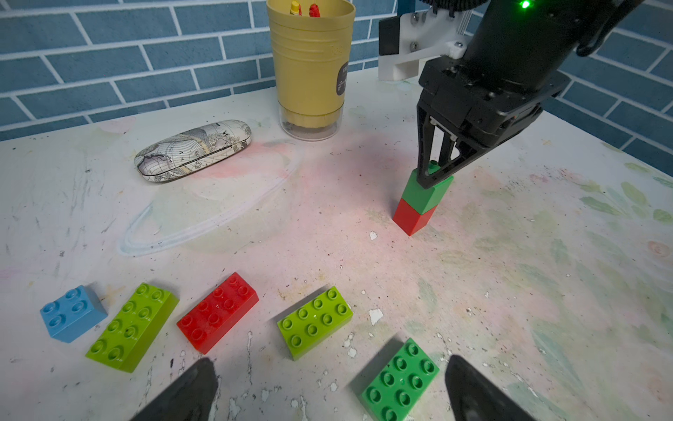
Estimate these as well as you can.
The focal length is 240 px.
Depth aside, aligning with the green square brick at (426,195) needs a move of four inches right and zero inches up.
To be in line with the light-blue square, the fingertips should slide nine inches left.
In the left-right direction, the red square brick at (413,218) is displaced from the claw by four inches right.
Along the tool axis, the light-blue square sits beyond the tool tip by four inches.
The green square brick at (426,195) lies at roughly ten inches from the camera.
